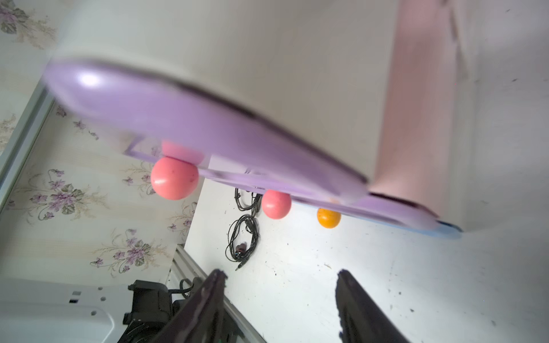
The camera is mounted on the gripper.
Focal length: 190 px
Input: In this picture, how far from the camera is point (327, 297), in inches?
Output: Somewhere near 8.6 inches.
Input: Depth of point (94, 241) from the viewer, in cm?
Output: That's 50.3 centimeters.
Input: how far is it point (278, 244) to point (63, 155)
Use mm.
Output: The distance is about 571 millimeters.
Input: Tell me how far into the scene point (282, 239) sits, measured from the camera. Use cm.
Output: I'd say 29.4 centimeters.
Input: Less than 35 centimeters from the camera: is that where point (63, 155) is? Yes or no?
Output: No
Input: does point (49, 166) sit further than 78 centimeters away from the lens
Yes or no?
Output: No
